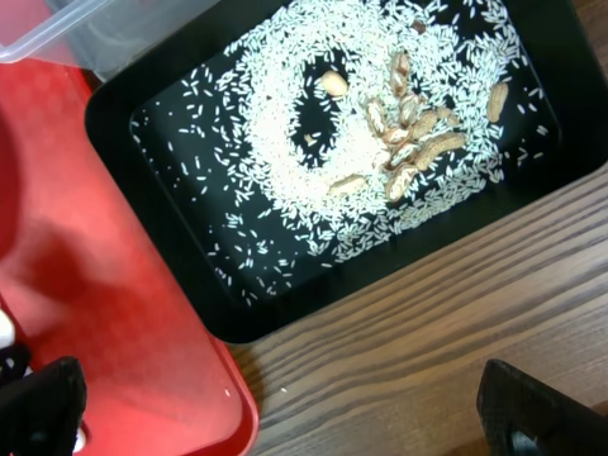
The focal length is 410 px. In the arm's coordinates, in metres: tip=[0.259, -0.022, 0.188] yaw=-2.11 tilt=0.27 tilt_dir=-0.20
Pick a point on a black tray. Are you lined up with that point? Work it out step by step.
Black tray: at (582, 119)
Going straight down, the gripper lands at: (308, 228)
Error right in the picture ≈ 0.161 m
Error up in the picture ≈ 0.072 m
Picture right, in the arm's axes = (cos(yaw), sin(yaw)) = (cos(-2.11), sin(-2.11)) = (-0.513, -0.858)
Picture up, in the arm's axes = (-sin(yaw), cos(yaw)) = (0.858, -0.513)
Move = error right · picture right + error up · picture up = 0.161 · (-0.513, -0.858) + 0.072 · (0.858, -0.513) = (-0.021, -0.175) m
Goal = tip + move = (0.259, -0.022) + (-0.021, -0.175) = (0.238, -0.197) m
Distance to move = √((-0.021)² + (-0.175)²) = 0.176 m
Lined up (within 0.02 m)? 0.176 ≥ 0.02, so no
